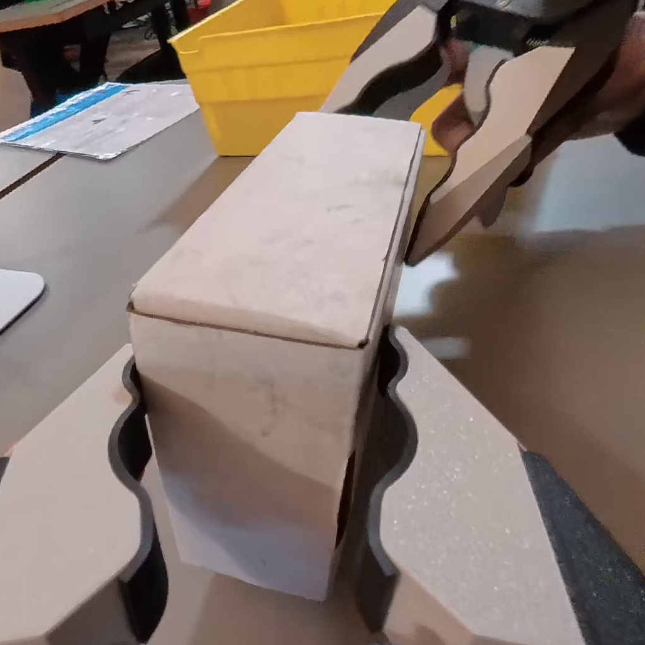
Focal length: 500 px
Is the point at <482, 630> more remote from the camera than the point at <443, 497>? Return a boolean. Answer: false
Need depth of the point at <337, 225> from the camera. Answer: 14 cm
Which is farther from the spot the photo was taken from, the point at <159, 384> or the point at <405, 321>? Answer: the point at <405, 321>
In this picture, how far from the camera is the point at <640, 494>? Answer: 19 cm
